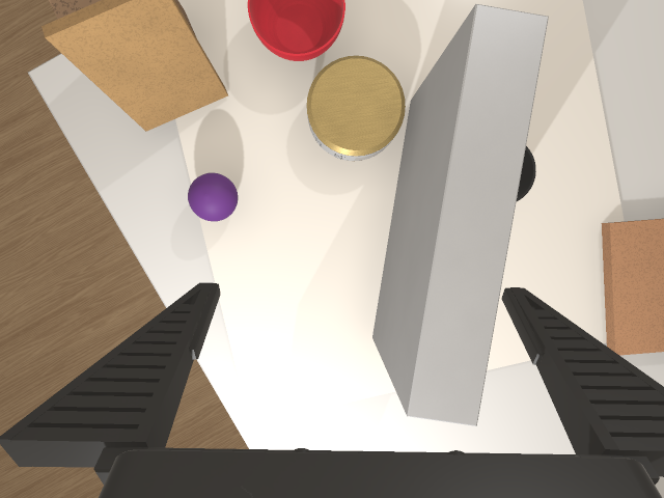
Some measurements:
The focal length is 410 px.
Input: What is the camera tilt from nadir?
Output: approximately 3°
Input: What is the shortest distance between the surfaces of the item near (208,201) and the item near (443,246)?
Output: approximately 14.1 centimetres
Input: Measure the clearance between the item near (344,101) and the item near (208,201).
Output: approximately 8.4 centimetres
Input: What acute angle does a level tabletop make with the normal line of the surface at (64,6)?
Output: approximately 90°
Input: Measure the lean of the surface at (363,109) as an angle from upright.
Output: approximately 90°
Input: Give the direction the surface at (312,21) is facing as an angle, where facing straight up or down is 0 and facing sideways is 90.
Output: approximately 0°
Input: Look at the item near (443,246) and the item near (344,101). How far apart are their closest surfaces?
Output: approximately 0.8 centimetres
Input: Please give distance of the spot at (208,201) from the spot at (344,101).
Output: approximately 14.3 centimetres
